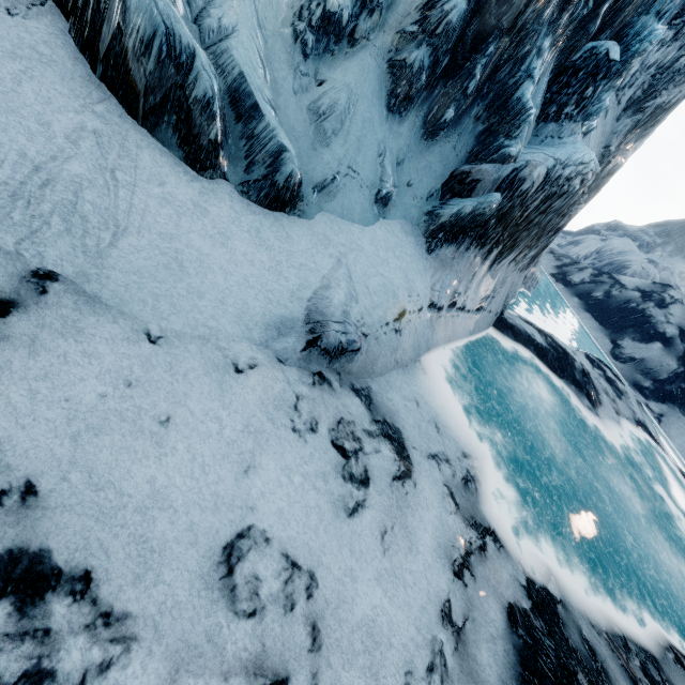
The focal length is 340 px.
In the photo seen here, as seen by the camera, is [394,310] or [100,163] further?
[394,310]

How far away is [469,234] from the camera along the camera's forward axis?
1020cm

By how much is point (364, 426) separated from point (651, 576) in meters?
12.7

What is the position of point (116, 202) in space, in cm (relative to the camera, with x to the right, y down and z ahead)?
(-320, -198, 485)

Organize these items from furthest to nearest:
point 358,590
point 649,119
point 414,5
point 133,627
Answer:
point 649,119, point 414,5, point 358,590, point 133,627

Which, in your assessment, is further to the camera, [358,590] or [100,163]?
[100,163]

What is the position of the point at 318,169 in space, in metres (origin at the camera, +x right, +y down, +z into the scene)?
(-0.52, -3.71, 7.35)

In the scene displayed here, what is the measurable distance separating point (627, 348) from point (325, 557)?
1330 inches

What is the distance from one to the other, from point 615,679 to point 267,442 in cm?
849

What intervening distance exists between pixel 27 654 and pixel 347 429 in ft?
13.7

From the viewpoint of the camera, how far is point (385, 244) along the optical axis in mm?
8617

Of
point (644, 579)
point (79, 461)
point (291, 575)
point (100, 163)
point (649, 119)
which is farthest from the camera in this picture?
point (649, 119)

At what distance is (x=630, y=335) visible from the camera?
2881cm

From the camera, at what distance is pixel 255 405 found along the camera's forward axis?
5062 millimetres

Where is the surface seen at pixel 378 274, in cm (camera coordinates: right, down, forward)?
(86, -163, 820)

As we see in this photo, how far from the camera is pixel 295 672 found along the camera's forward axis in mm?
3580

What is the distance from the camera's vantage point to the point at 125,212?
491 centimetres

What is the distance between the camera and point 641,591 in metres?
10.3

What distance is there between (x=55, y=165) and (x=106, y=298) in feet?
6.07

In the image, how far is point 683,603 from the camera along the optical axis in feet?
38.1

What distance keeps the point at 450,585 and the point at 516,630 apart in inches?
63.3

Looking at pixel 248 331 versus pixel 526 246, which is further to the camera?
pixel 526 246

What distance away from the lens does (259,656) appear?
3.44 m
